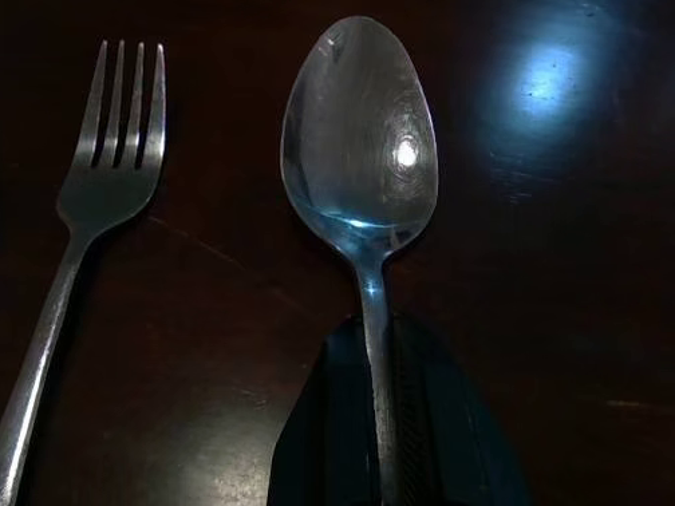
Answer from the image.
**Question:** What's the range from the camera to point (x=580, y=309)? A rough figure will do. Write numbers in words.
**Answer:** Twelve centimetres

**Question:** How far does point (x=619, y=482) sit from point (x=0, y=458)? A rough figure will do. Write numbers in words.
**Answer:** Eleven centimetres

**Question:** How far is it from point (x=382, y=99) over to point (x=180, y=435)? A rough figure will do. Write numbers in words.
**Answer:** Nine centimetres

**Question:** Determine whether point (x=636, y=478) is located at a distance greater than 8 centimetres from the camera. Reply YES or NO.
**Answer:** YES

**Question:** I'm wondering how far point (x=580, y=309) is from point (x=36, y=477). A rough figure will do. Write numbers in words.
**Answer:** Twelve centimetres

